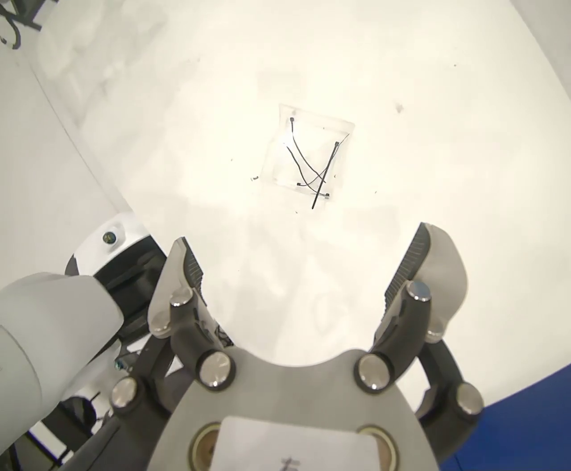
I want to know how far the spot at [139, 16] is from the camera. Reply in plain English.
In this image, the depth of the spot at [139, 16] is roughly 11.0 inches.
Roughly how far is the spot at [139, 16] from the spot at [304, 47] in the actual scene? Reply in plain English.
The vector from the spot at [139, 16] to the spot at [304, 47] has a length of 10.0 inches.
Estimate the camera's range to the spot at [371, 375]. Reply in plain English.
From the look of it, the spot at [371, 375] is 2.2 inches from the camera.
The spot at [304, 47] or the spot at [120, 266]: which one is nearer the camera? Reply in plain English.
Weighing the spot at [304, 47] against the spot at [120, 266] for camera distance, the nearer is the spot at [304, 47].
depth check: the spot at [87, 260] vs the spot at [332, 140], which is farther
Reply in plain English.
Of the spot at [87, 260] and the spot at [332, 140], the one with the larger depth is the spot at [87, 260].
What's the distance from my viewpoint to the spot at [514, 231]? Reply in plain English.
Seen from the camera, the spot at [514, 231] lies at a depth of 10.1 inches.
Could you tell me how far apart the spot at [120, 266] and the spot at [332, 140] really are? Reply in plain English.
The direct distance between the spot at [120, 266] and the spot at [332, 140] works out to 36.9 inches.
